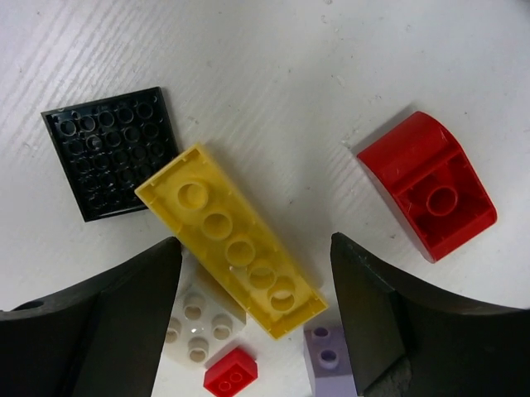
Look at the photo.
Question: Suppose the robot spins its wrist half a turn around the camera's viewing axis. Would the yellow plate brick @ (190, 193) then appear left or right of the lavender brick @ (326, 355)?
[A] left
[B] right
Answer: B

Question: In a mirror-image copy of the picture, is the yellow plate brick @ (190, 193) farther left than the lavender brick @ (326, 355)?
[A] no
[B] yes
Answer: A

